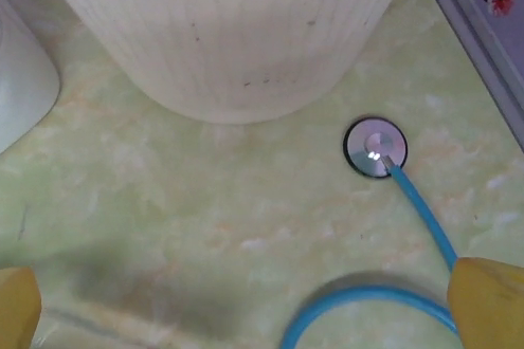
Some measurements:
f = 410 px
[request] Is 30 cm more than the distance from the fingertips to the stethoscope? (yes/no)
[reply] Yes
